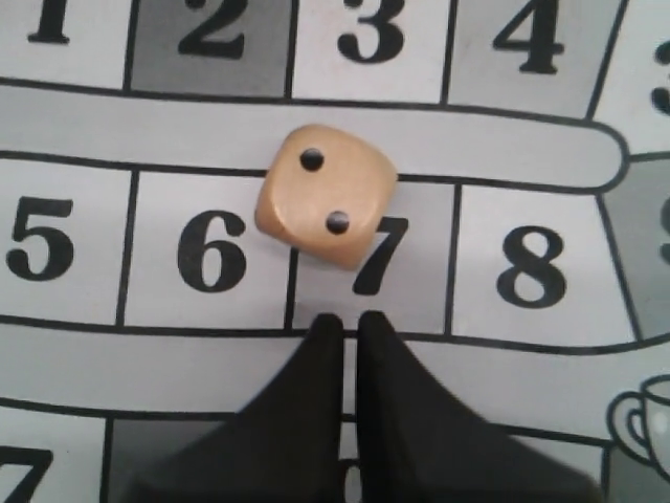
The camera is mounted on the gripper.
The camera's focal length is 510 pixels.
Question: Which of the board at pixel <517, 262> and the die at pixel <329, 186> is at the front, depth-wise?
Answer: The die is closer to the camera.

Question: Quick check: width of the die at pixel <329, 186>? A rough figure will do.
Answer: Looks like 3 cm.

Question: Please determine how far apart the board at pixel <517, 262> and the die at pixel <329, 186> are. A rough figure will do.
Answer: ~6 cm

